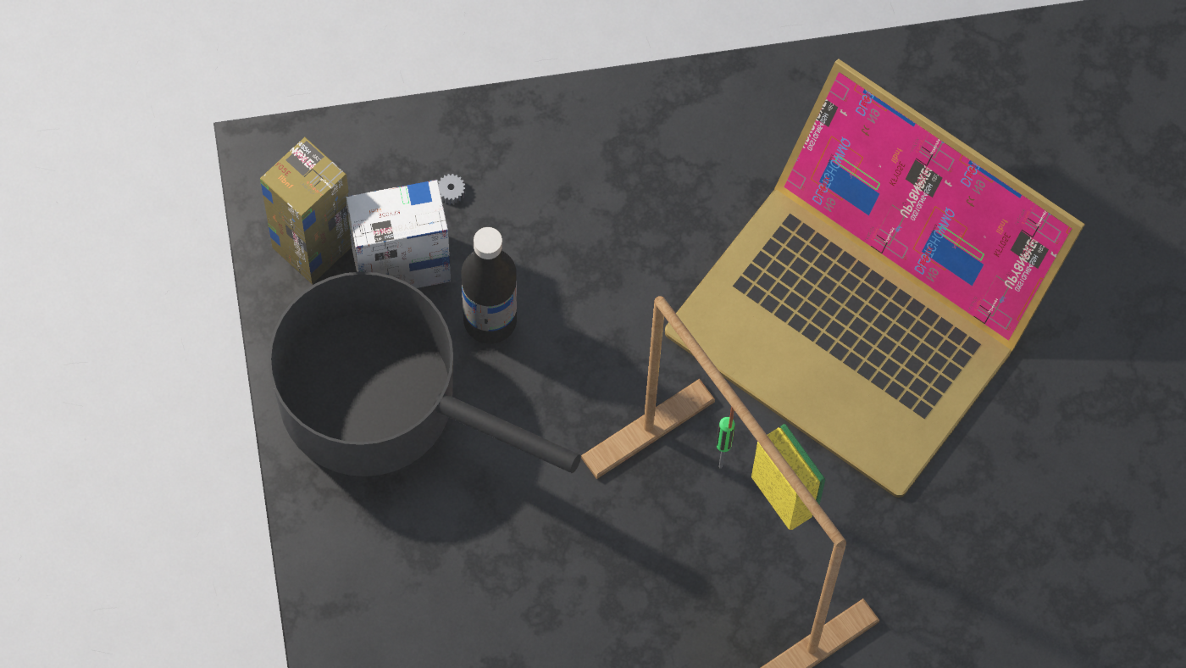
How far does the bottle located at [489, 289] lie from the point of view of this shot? 3.84m
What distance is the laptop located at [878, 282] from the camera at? 4.00m
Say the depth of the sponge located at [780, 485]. 3.56m
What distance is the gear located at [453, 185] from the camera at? 4.03m
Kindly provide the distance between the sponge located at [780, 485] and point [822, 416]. 0.39m
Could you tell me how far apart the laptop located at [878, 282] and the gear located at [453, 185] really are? 0.49m
